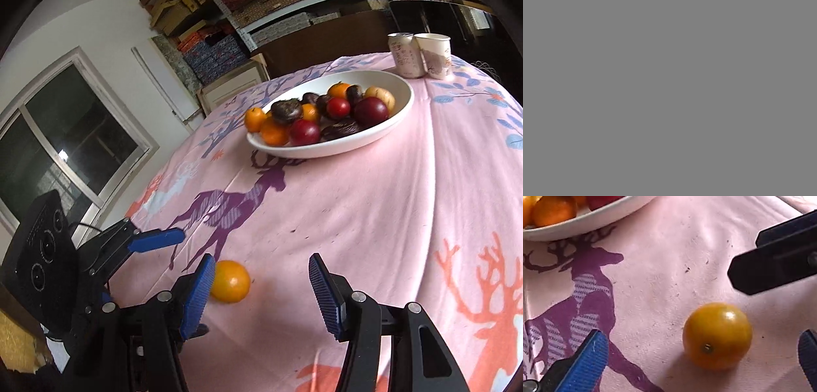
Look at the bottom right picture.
What gripper opening do I need for the lone orange at (x=717, y=336)? Say it as you would aloud. Answer: four centimetres
Distance of the lone orange at (x=717, y=336) from the lens? Say it as you would aloud. Answer: twelve centimetres
Give the 3D distance separating the white oval bowl at (x=637, y=202) and the lone orange at (x=717, y=336). Say it as you would aloud. Answer: sixteen centimetres
